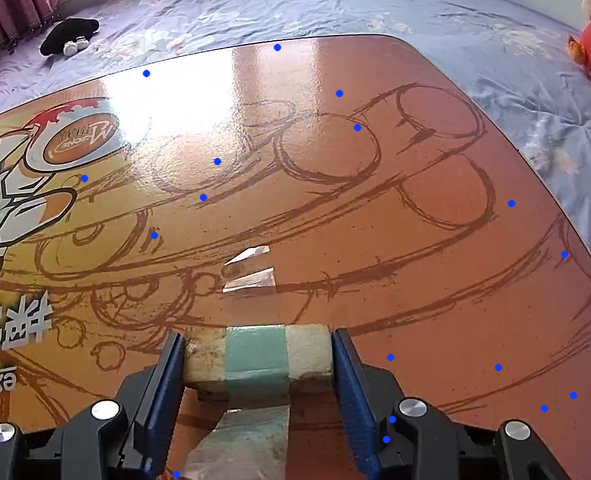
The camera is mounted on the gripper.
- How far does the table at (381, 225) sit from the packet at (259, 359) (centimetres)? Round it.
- 9 centimetres.
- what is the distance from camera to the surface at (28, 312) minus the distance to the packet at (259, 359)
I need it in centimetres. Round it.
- 3 centimetres.
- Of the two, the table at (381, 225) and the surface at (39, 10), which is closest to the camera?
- The table at (381, 225).
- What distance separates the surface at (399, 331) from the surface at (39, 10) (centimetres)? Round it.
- 173 centimetres.
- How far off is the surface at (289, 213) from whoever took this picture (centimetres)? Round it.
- 17 centimetres.
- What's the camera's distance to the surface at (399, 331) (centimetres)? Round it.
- 13 centimetres.
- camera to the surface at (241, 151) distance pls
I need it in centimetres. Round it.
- 20 centimetres.
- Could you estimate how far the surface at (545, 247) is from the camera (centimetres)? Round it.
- 15 centimetres.
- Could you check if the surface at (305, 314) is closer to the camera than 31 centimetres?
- Yes.
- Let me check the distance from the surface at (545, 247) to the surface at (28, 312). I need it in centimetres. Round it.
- 26 centimetres.
